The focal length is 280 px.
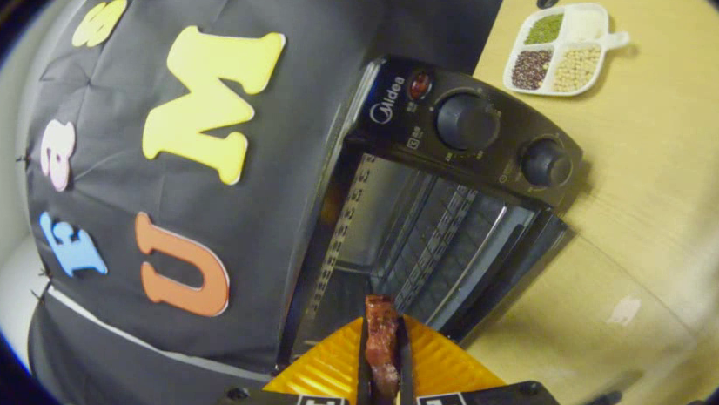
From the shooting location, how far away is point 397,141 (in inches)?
5.95

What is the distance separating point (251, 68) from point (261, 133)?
173mm

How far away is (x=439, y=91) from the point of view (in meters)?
0.138

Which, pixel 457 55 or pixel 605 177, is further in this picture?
pixel 457 55

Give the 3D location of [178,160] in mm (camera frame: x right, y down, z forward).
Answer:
(-436, -115, 560)

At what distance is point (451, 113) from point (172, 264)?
78.3cm

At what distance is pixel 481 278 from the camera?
22.9cm

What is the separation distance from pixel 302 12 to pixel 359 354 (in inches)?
26.16

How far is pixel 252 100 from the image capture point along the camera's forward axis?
53.1 cm

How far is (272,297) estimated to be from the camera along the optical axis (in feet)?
2.166

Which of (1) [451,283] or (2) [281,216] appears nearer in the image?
(1) [451,283]

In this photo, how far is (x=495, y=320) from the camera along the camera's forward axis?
0.242 m

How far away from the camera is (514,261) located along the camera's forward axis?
211 mm

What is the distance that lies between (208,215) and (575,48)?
76.0 centimetres

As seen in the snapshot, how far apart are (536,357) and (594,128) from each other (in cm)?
24.7

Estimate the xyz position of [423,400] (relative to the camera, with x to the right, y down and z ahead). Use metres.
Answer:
(0.017, 0.068, 0.062)

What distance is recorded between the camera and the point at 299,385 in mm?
76

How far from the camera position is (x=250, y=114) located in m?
0.541

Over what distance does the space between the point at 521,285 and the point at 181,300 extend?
0.838 metres

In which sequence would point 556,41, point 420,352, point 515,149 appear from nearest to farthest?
point 420,352, point 515,149, point 556,41

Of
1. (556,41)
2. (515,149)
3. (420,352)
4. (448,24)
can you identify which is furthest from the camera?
(448,24)

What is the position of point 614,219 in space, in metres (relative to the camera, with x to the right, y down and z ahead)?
(0.198, 0.014, 0.149)

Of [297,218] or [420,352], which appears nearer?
[420,352]
